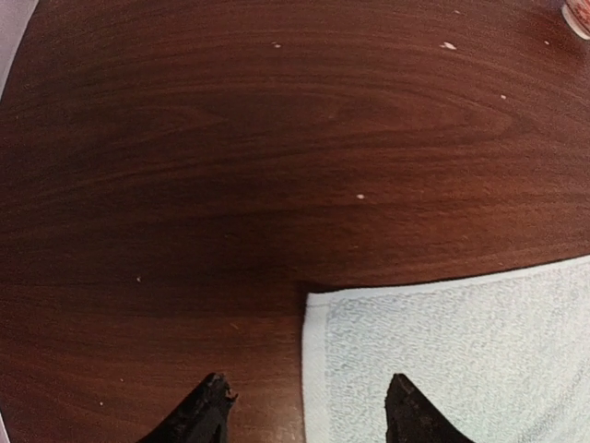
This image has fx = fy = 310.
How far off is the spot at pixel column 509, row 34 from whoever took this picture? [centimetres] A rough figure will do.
19
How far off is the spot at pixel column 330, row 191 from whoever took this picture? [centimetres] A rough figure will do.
17
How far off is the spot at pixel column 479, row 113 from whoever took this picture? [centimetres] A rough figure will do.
18
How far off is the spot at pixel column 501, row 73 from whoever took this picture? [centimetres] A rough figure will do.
19
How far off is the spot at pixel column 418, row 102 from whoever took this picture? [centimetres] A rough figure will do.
18
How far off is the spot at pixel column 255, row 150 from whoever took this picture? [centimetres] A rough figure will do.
16
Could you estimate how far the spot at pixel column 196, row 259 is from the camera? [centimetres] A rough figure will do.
16
